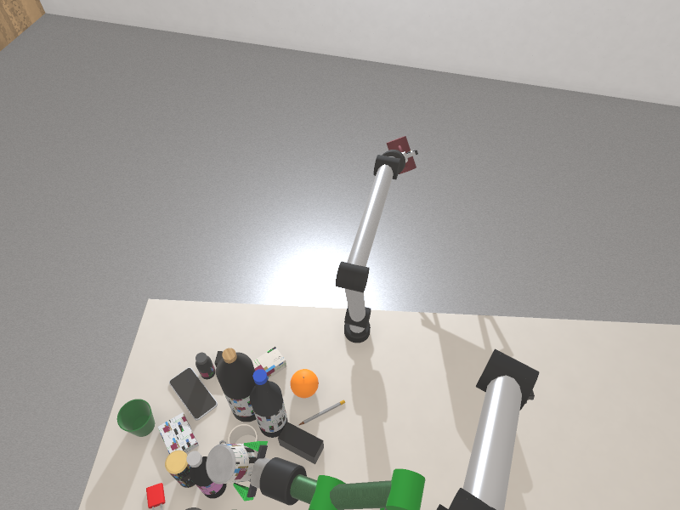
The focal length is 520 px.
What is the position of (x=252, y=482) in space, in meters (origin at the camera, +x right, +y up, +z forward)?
(-0.172, -0.444, 1.013)

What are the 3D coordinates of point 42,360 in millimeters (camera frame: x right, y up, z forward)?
(-1246, -442, 2166)

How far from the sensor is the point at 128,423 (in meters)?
1.35

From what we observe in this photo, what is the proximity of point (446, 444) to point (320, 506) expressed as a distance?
0.52 m

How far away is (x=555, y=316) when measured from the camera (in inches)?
90.53

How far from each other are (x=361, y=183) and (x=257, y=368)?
5.197ft

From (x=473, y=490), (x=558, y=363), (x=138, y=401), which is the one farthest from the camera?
(x=558, y=363)

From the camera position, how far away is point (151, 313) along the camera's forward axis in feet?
5.19

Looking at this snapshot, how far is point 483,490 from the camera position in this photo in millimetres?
774

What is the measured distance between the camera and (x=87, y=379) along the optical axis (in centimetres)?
211.6

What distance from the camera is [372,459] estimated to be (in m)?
1.32

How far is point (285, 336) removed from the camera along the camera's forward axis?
153.4cm

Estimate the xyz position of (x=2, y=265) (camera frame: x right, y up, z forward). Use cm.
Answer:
(-160.3, -5.1, 246.4)

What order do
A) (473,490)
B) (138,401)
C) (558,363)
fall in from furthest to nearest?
(558,363) → (138,401) → (473,490)

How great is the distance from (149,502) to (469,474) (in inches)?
32.55

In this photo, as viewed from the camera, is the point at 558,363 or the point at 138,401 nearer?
the point at 138,401

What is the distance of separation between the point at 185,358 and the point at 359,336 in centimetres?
50.5

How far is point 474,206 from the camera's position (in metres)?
2.70

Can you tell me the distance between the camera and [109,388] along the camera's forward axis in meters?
2.09

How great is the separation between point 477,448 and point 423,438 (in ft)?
1.72

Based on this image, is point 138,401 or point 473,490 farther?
point 138,401

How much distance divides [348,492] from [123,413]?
702 mm

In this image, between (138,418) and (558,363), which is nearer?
(138,418)
